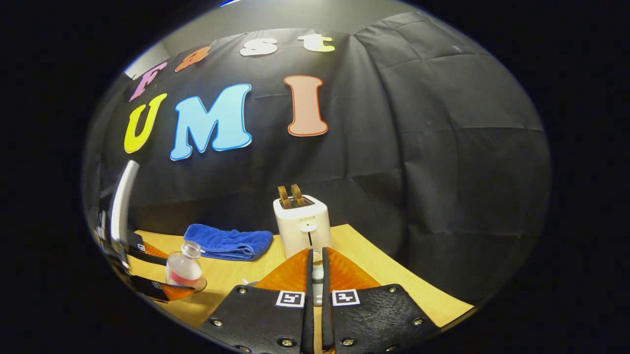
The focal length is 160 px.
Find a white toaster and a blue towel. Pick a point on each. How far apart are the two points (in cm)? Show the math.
White toaster: pixel (302, 220), depth ~ 34.3 cm
Blue towel: pixel (233, 245), depth ~ 41.6 cm
Gap across the image ~ 26.9 cm
Depth gap = 41.6 - 34.3 = 7.3 cm
Distance = sqrt(gap across the image**2 + depth gap**2) = sqrt(26.9**2 + 7.3**2) = 27.9 cm
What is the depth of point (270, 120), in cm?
52.3
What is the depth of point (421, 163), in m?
0.451
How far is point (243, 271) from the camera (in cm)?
32.1
